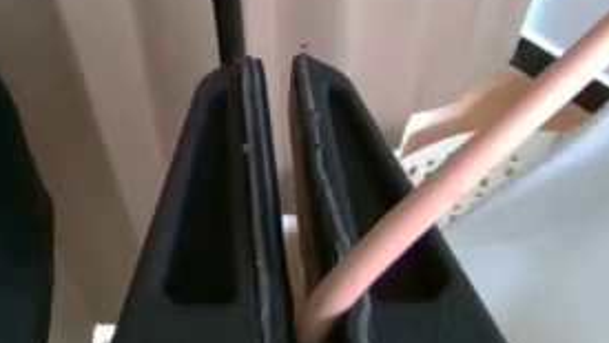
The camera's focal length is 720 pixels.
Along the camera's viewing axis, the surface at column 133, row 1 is 79.9 centimetres out.
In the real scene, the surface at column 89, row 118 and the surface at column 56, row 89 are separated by 6.3 centimetres, point to point.
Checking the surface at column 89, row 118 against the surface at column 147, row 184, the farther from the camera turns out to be the surface at column 147, row 184.
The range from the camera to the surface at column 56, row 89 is 74.6 centimetres.
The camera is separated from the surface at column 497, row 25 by 149.0 centimetres.
